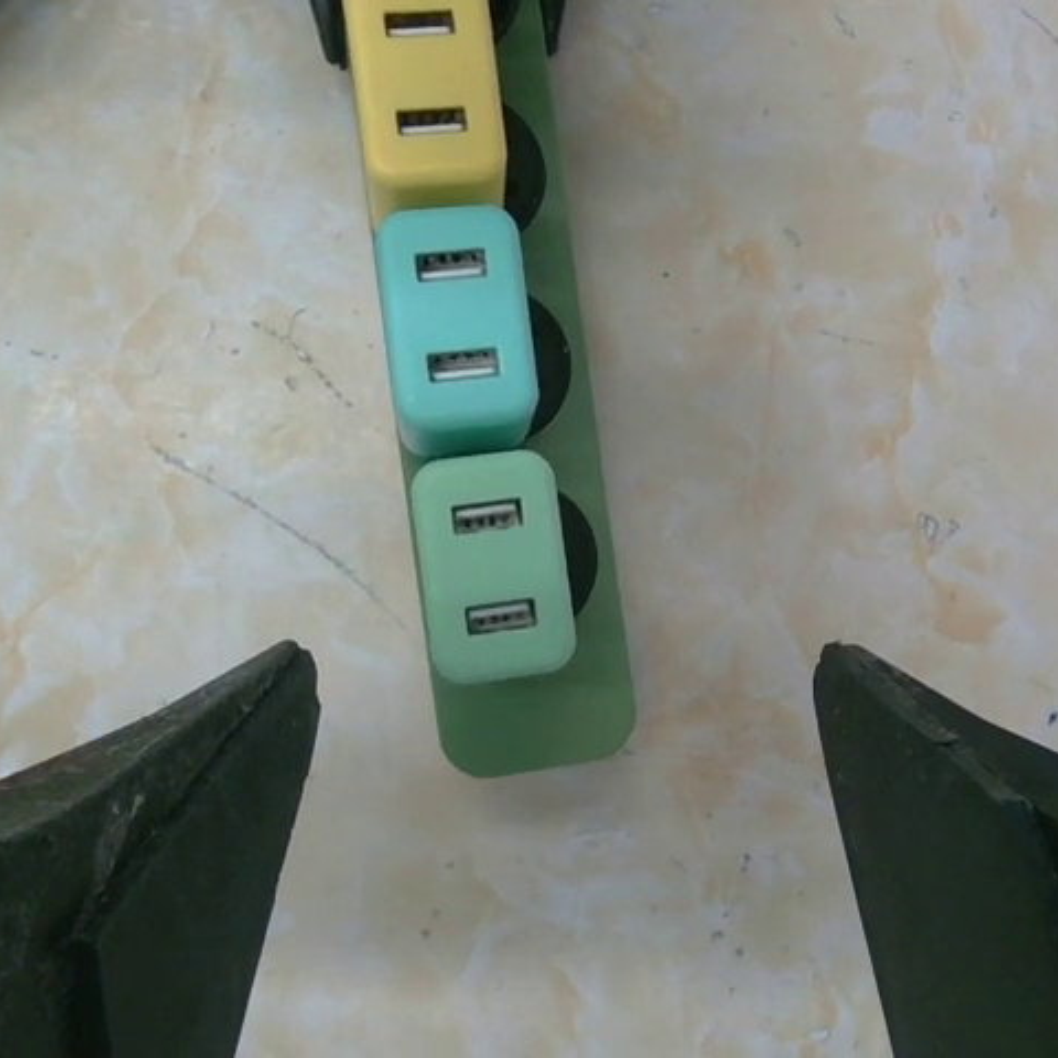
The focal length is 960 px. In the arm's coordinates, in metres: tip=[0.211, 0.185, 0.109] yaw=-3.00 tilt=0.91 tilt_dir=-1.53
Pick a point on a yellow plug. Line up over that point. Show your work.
Yellow plug: pixel (422, 54)
Spot straight below the gripper: (556, 655)
Offset right in the image: about -0.025 m
Offset up in the image: about 0.107 m
Image right, in the arm's axes = (cos(yaw), sin(yaw)) = (cos(-3.00), sin(-3.00)) = (-0.990, -0.141)
Image up, in the arm's axes = (-sin(yaw), cos(yaw)) = (0.141, -0.990)
Move = offset right * image right + offset up * image up = -0.025 * (-0.990, -0.141) + 0.107 * (0.141, -0.990) = (0.040, -0.102) m
Target = tip + move = (0.211, 0.185) + (0.040, -0.102) = (0.251, 0.083) m
Distance to move = sqrt(0.040^2 + (-0.102)^2) = 0.110 m
Lined up before moving (within 0.02 m)? 0.110 >= 0.02, so no
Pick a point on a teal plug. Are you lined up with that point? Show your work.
Teal plug: pixel (448, 252)
Spot straight below the gripper: (556, 655)
Offset right in the image: about -0.020 m
Offset up in the image: about 0.072 m
Image right, in the arm's axes = (cos(yaw), sin(yaw)) = (cos(-3.00), sin(-3.00)) = (-0.990, -0.141)
Image up, in the arm's axes = (-sin(yaw), cos(yaw)) = (0.141, -0.990)
Move = offset right * image right + offset up * image up = -0.020 * (-0.990, -0.141) + 0.072 * (0.141, -0.990) = (0.030, -0.068) m
Target = tip + move = (0.211, 0.185) + (0.030, -0.068) = (0.241, 0.117) m
Distance to move = sqrt(0.030^2 + (-0.068)^2) = 0.074 m
Lined up (within 0.02 m)? 0.074 >= 0.02, so no
